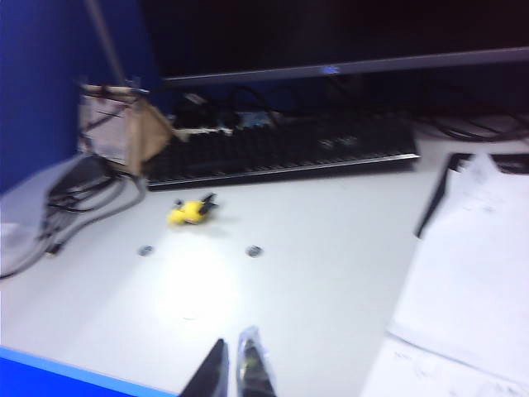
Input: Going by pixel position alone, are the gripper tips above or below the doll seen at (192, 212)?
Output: below
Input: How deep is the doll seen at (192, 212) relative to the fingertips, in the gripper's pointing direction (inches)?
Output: about 14.4 in
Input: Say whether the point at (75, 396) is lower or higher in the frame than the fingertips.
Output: lower
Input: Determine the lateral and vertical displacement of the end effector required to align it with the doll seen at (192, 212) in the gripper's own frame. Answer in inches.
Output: left: 4.1 in, down: 8.1 in
